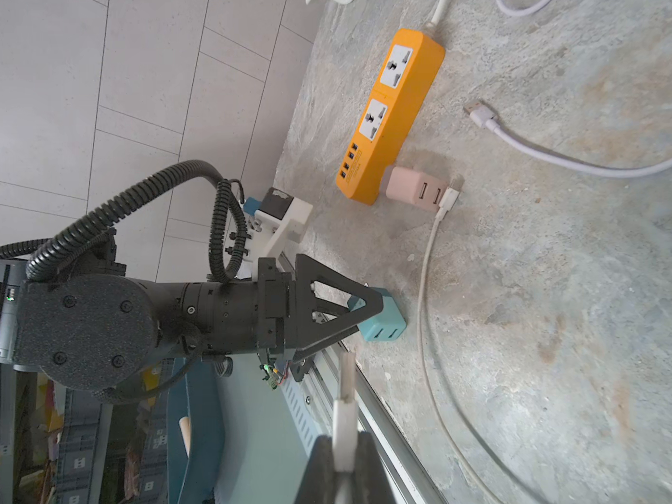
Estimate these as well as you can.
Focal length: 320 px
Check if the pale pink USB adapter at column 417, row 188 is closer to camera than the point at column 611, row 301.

no

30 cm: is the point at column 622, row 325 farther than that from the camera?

no

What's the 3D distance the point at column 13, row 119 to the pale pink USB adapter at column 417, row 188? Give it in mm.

667 mm

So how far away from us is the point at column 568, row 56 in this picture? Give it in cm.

22 cm

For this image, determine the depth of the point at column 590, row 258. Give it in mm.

189 mm

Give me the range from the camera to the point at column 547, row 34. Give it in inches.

9 in

